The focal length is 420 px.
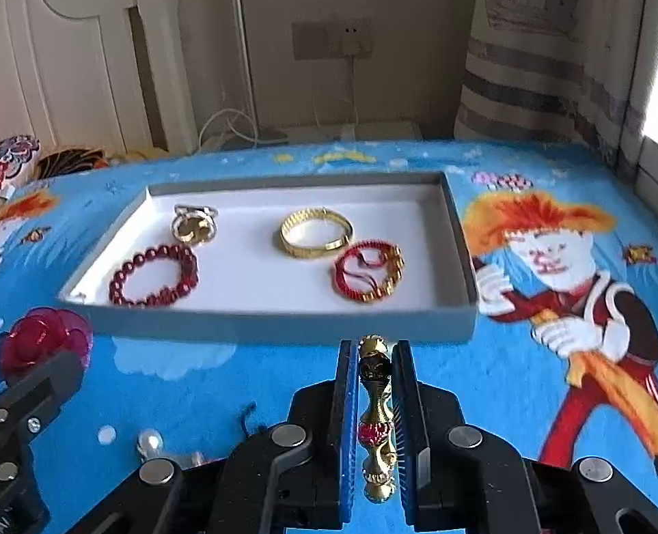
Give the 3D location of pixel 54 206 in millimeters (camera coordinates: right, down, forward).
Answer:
(-345, -71, 441)

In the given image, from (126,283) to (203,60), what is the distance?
0.756 metres

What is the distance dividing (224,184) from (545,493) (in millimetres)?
373

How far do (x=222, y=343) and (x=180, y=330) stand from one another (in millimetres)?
30

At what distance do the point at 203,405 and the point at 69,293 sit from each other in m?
0.145

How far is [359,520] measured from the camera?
173 millimetres

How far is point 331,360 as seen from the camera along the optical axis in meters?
0.251

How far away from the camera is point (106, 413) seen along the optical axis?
9.00 inches

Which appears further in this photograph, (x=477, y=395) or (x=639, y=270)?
(x=639, y=270)

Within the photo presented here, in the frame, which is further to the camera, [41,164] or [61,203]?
[41,164]

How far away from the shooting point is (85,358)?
0.492 ft

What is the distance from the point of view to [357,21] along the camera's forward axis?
80.7cm

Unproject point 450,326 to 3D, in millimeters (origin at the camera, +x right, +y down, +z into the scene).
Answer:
(70, 35, 237)

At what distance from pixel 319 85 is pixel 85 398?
84.5cm

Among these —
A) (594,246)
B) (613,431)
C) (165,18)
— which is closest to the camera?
(613,431)

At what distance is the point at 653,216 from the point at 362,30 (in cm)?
72.5

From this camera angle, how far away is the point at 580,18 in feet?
1.529

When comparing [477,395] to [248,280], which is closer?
[477,395]

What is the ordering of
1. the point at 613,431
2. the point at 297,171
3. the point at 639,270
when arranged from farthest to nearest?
the point at 297,171
the point at 639,270
the point at 613,431

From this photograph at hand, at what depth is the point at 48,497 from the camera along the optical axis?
0.180m

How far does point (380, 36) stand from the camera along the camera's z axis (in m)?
0.823

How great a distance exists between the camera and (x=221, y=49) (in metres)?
0.860

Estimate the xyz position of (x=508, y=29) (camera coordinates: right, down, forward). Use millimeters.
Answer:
(267, -365, 528)
